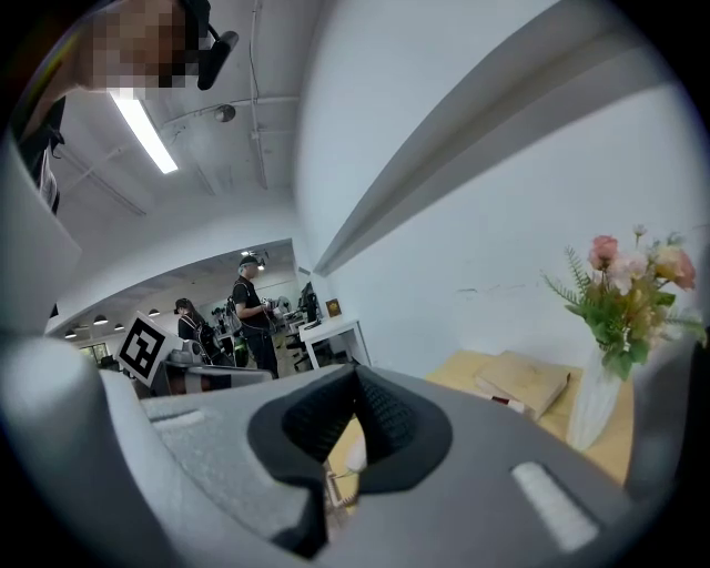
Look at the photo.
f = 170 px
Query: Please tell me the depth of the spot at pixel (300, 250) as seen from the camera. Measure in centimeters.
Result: Approximately 281.3 centimeters.
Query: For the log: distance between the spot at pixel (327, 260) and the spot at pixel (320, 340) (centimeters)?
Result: Approximately 97.8 centimeters.
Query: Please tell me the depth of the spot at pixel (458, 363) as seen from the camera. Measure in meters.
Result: Approximately 0.539 meters.
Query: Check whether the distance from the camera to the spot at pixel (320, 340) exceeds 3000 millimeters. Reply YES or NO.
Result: NO.
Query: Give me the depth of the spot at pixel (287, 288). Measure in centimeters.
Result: Approximately 484.7 centimeters.
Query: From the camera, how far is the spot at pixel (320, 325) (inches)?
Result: Approximately 79.9 inches.
